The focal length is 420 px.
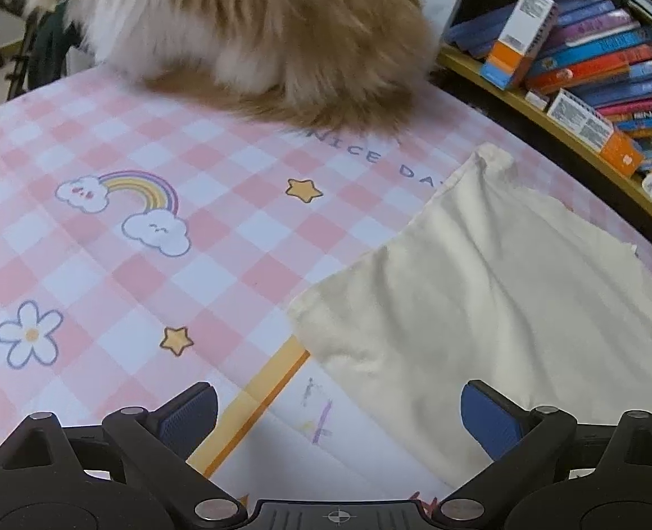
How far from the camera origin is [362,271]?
238 mm

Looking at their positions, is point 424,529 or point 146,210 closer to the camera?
point 424,529

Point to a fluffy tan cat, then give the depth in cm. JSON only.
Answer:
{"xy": [239, 4], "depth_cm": 26.7}

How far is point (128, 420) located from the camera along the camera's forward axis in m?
0.086

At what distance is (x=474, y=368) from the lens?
8.41 inches

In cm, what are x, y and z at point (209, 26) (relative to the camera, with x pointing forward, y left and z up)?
(27.5, 8.9, 18.2)

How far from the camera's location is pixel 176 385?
0.166 meters

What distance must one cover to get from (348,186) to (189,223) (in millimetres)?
118

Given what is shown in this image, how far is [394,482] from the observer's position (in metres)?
0.162

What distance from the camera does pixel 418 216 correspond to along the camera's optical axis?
0.285 m

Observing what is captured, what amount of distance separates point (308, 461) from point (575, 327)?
8.45 inches

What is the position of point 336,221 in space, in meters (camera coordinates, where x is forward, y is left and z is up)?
(0.266, -0.007, 0.028)

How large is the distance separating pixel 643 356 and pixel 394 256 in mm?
231

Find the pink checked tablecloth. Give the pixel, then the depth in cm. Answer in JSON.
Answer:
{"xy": [103, 246], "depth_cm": 20.5}

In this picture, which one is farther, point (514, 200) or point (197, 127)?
point (514, 200)

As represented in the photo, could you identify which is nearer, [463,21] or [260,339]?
[260,339]

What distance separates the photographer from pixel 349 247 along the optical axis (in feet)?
0.828

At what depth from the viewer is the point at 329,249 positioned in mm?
247

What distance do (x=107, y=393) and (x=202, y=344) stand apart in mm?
49
